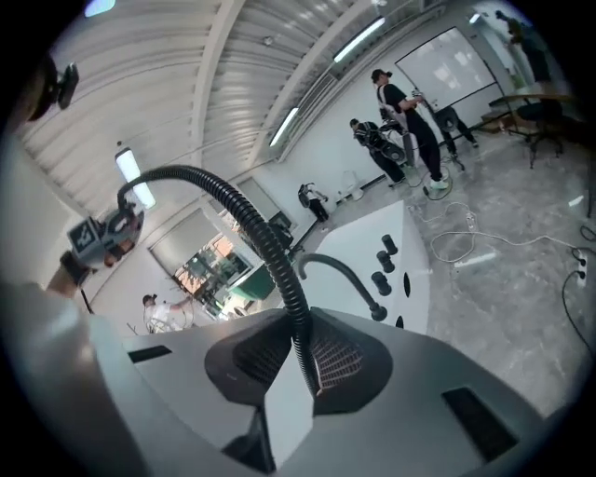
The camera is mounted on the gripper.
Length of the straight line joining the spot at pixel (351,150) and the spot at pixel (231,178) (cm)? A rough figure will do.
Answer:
343 cm
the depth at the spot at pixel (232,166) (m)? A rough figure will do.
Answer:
3.24 m
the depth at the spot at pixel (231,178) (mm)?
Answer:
3550 mm
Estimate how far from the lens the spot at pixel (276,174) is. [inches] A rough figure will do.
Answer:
174 in
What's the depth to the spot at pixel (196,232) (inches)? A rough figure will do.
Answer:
114 in
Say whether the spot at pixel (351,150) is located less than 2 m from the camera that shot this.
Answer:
No
